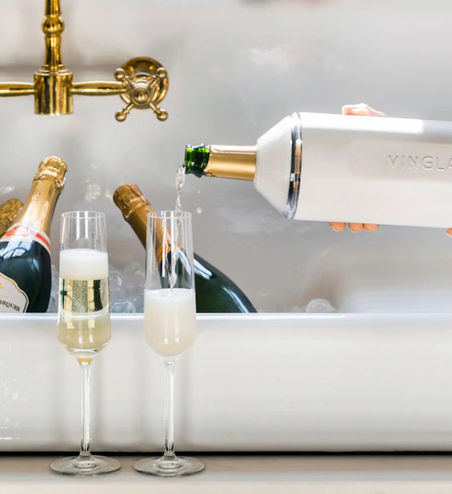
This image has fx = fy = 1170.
Going straight from the glass stem near [85, 409] to the champagne flute near [83, 319] covers 79 mm.
Going straight from the green champagne bottle near [204, 271] to the glass foot near [169, 466] covers 393 mm.
Going straight from pixel [133, 272] to pixel [164, 145] covers 163 mm.
Going straight from pixel [331, 413] to pixel [411, 184] covers 211 mm.
The glass foot near [169, 466] lies at roughly 980 mm from the camera.
Ranking the glass stem near [85, 409] and the green champagne bottle near [204, 271] by depth, the farther comes out as the green champagne bottle.
Seen from the camera, the champagne flute near [83, 319] lies at a depth of 967 mm.
